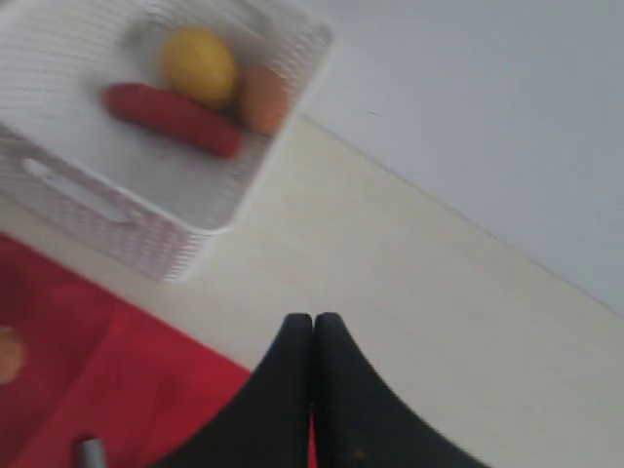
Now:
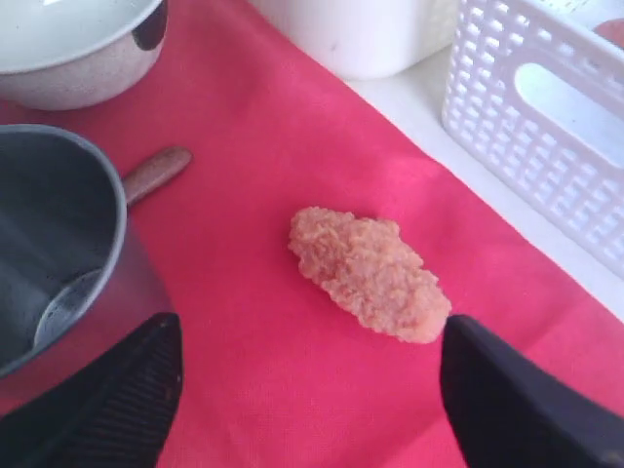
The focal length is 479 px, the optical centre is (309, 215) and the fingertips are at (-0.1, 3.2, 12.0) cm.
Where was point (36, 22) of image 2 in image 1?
out of view
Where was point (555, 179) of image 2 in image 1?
[86, 226]
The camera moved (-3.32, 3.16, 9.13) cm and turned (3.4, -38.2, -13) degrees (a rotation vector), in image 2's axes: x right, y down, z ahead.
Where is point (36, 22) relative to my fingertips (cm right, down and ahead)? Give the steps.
Match in image 1: out of view, so can't triangulate
Depth by eye ~ 27.8 cm
Right of the camera ~ -15.7 cm
Down from the camera ~ -11.0 cm
From the fingertips = (right, down, depth) - fingertips = (-15.7, -11.0, 27.8) - (-0.1, 3.2, 12.0) = (-15.6, -14.2, 15.8) cm
Between the fingers? no
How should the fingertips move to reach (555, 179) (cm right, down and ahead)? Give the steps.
Match in image 1: (86, 226)
Lens distortion: small
With the camera's turn undone = (86, 226) rotated by (-3.4, 38.2, 13) degrees = (419, 242)
Parallax in x = 419 - 555 = -136 px
Pixels from centre = 419 - 309 = 110 px
Depth = (focal length * move right - pixels from centre * move ahead) / parallax = (479 * (-3.32) - 110 * 9.13) / (-136) = (-1590.28 - 1004.3) / (-136) = -2594.58 / (-136) = 19.1 cm
Right of the camera ~ 9.7 cm
Down from the camera ~ -1.4 cm
From the fingertips = (right, down, depth) - fingertips = (9.7, -1.4, 19.1) - (-0.1, 3.2, 12.0) = (9.8, -4.6, 7.1) cm
Between the fingers? no
